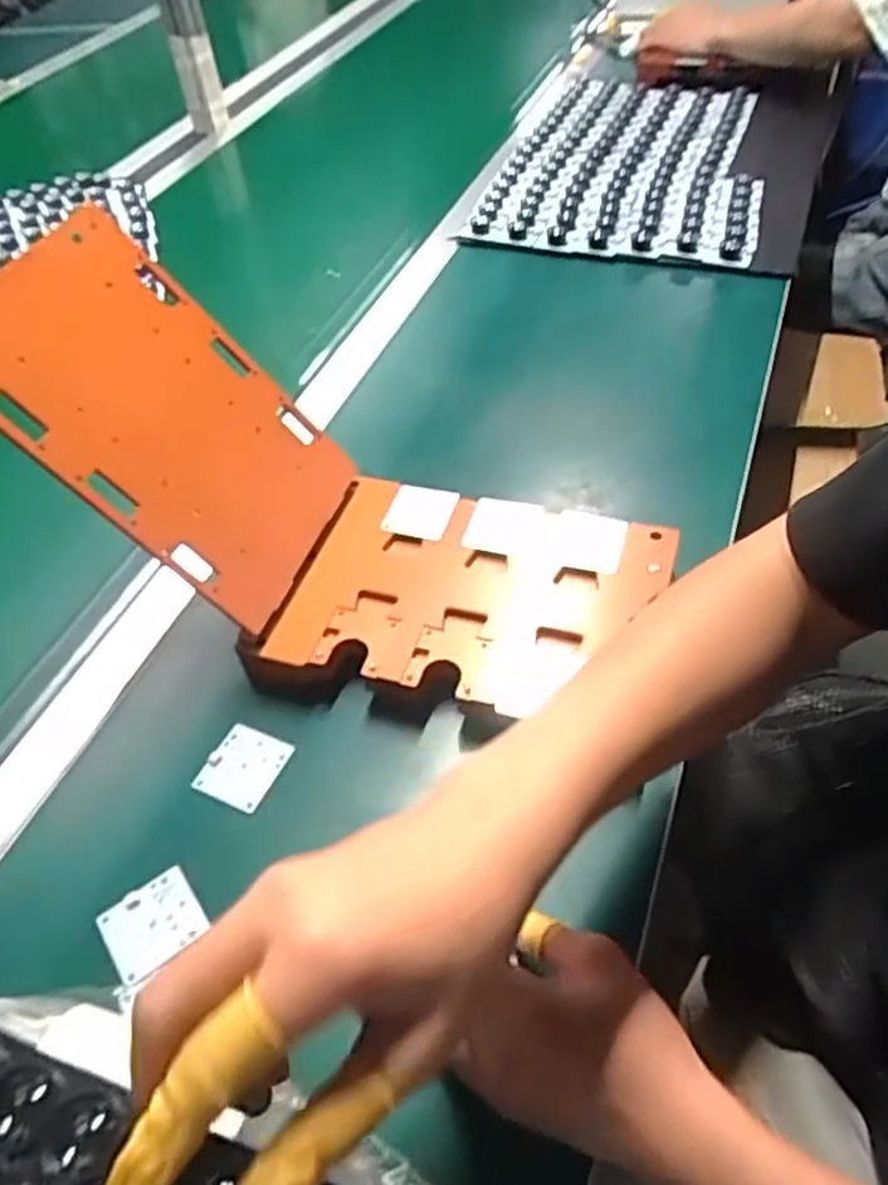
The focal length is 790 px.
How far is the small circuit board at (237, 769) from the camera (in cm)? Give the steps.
Opposite edges: (265, 734), (220, 803)
Actual size ≈ 5.0 cm
Size in the image = √((265 − 220)² + (803 − 734)²) = 82 px
Distance = focal length × actual size ÷ size in the image = 790 × 5.0 ÷ 82 = 48.2 cm
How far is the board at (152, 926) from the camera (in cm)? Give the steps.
Opposite edges: (108, 954), (198, 898)
Actual size ≈ 5.7 cm
Size in the image = √((198 − 108)² + (954 − 898)²) = 106 px
Distance = focal length × actual size ÷ size in the image = 790 × 5.7 ÷ 106 = 42.5 cm
